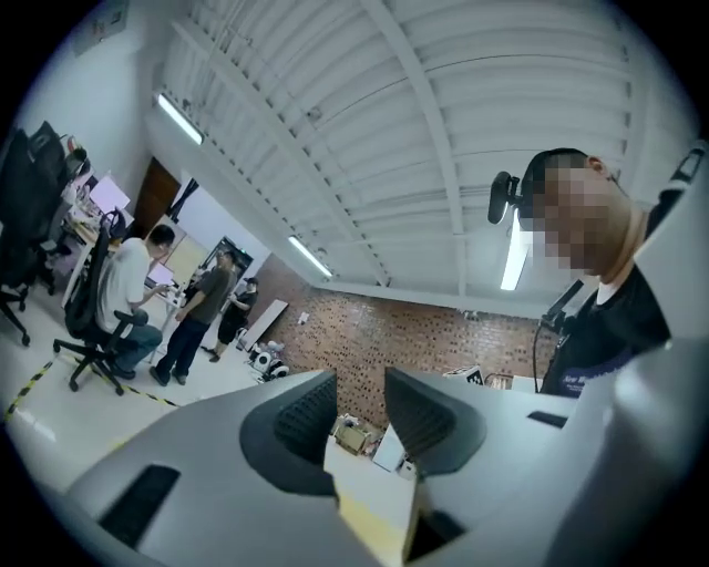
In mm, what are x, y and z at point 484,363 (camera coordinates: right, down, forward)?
(1634, 1024, 1718)

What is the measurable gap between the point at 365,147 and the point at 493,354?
111.51 inches

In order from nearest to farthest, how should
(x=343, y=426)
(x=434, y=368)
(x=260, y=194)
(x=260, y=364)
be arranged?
(x=343, y=426) < (x=434, y=368) < (x=260, y=194) < (x=260, y=364)

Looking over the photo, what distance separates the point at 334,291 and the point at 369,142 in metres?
3.19

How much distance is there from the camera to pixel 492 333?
1867mm

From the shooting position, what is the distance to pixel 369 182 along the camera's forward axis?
1.70 m

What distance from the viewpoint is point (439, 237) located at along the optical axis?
1853 mm

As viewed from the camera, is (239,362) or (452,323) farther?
(239,362)

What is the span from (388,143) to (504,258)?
190.0cm

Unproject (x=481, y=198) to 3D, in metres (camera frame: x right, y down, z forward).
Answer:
(1.202, -0.825, 1.297)

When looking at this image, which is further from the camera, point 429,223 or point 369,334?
point 369,334

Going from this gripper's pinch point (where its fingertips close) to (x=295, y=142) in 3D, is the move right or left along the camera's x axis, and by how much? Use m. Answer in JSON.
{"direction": "left", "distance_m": 0.701}

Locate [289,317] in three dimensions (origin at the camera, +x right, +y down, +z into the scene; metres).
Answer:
(-1.801, 0.898, 4.274)

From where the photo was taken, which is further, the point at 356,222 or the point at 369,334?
the point at 369,334

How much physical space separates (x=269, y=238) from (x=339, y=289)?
1.95 metres

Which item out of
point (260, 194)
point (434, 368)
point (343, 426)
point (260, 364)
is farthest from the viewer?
point (260, 364)

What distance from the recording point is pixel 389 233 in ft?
7.45

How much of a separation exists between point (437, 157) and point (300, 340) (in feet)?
12.97

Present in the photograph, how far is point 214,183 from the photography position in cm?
227.2

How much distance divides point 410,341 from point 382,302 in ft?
3.08

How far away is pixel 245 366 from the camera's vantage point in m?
2.74

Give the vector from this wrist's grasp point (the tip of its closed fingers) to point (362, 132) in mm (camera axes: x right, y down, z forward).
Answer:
(47, -1456, 1124)

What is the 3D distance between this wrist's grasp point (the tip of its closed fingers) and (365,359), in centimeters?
281.7

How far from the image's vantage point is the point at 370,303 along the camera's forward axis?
128.93 inches

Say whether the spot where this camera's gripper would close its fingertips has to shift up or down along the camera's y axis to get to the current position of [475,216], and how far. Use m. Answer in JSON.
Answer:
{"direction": "up", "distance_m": 0.766}

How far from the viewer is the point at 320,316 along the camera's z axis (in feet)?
12.31

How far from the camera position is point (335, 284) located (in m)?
4.13
